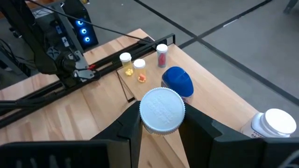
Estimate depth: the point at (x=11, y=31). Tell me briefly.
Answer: About 2.3 m.
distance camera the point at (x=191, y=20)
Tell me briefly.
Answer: Roughly 2.3 m from the viewpoint.
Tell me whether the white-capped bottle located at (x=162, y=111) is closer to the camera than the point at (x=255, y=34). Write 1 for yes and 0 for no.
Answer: 1
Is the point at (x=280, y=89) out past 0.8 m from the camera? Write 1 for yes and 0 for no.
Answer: 1
